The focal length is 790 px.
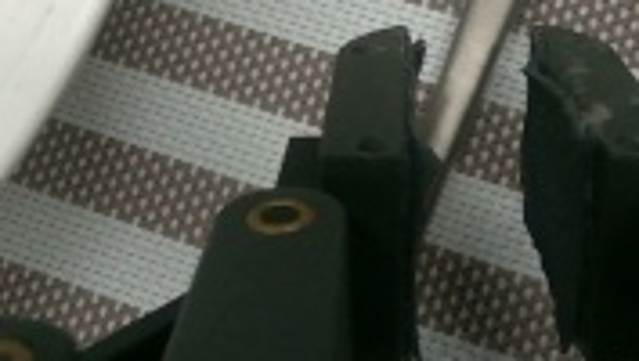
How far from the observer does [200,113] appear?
125 millimetres

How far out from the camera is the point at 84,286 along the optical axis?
0.412 feet

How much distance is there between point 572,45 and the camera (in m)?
0.090

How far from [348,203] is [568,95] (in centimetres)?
2.7

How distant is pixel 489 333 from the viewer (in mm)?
113

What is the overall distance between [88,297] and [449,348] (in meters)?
0.055

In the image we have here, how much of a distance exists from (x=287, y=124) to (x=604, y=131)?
0.058 meters

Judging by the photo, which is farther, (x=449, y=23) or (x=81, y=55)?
(x=449, y=23)

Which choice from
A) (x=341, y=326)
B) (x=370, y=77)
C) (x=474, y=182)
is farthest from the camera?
(x=474, y=182)

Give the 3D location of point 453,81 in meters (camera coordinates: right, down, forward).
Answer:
(0.020, -0.015, 0.116)

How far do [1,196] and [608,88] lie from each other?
3.72 inches

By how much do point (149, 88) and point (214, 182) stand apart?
1.9 cm

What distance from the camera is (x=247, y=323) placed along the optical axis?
0.059m

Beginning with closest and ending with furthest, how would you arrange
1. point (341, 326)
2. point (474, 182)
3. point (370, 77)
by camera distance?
point (341, 326) < point (370, 77) < point (474, 182)

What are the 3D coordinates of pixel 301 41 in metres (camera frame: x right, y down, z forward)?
(-0.003, -0.022, 0.123)

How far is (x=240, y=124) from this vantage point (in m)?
0.123

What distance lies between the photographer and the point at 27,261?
128 millimetres

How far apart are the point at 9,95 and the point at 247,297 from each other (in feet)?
0.150

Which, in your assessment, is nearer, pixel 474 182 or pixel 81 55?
pixel 81 55

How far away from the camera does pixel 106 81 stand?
0.128 meters

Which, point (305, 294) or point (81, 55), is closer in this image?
point (305, 294)

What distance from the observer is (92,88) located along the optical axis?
129 mm

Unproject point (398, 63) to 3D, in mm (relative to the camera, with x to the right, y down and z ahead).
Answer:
(9, -13, 89)
